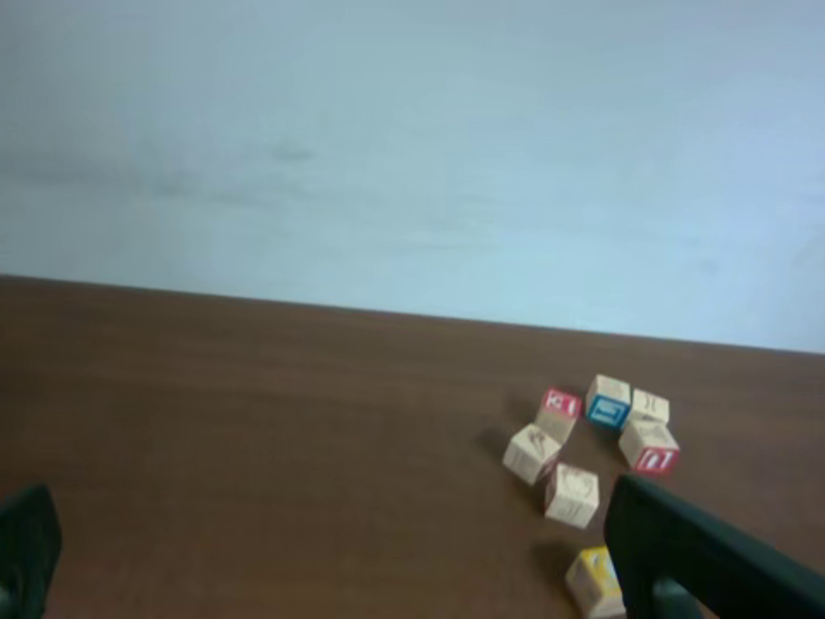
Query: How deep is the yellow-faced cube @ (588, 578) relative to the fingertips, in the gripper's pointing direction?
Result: Close to 17.6 cm.
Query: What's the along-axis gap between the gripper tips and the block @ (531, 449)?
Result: Roughly 27.7 cm.
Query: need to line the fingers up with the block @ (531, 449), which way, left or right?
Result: Right, I think.
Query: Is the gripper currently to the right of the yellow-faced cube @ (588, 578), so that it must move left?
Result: No.
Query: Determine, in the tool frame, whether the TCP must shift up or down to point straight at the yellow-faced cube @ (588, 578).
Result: Move the gripper down.
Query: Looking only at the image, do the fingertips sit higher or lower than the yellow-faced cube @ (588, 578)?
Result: The fingertips are higher in the image.
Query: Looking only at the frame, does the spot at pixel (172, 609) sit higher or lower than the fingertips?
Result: The spot at pixel (172, 609) is lower in the frame.
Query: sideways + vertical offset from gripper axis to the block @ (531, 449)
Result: Go 15.4 cm to the right and 22.0 cm down.
